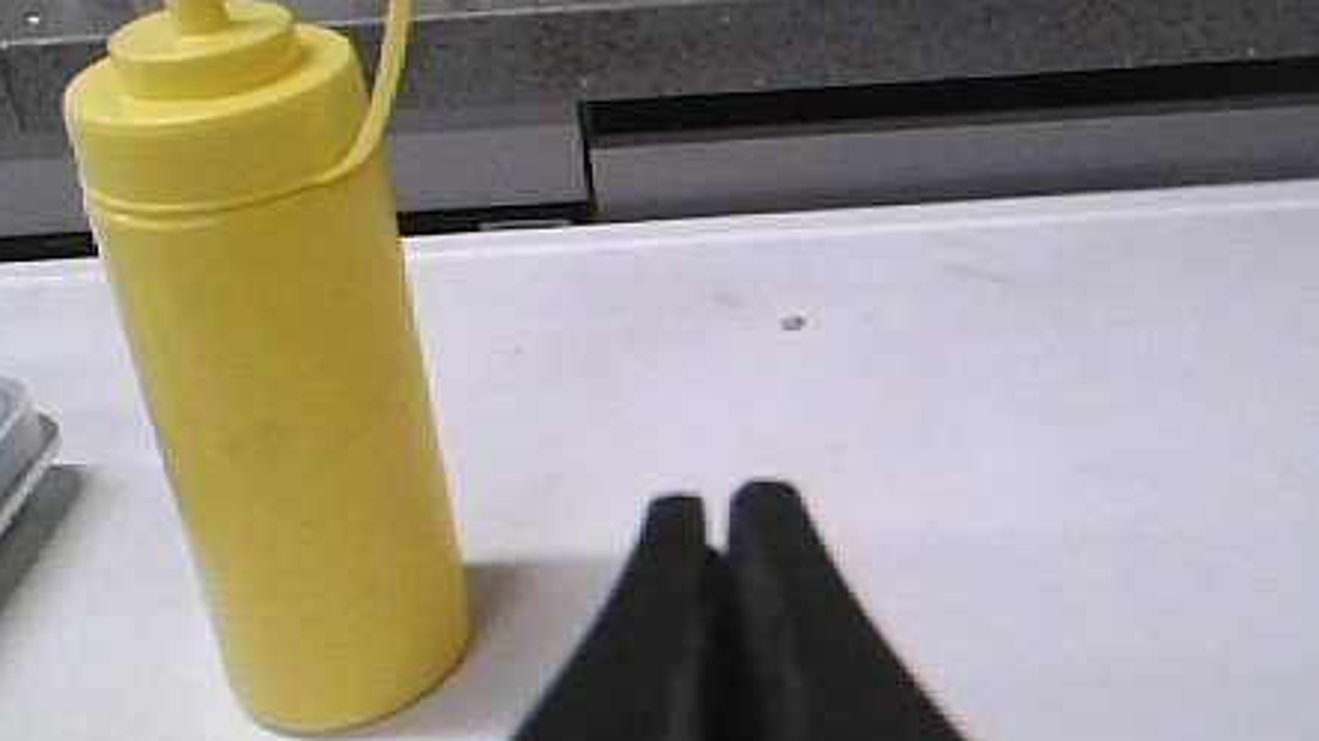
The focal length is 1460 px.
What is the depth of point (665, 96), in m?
0.619
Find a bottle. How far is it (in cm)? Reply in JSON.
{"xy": [224, 123], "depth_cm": 29.4}
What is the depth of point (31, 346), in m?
0.559
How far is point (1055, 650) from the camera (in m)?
0.368
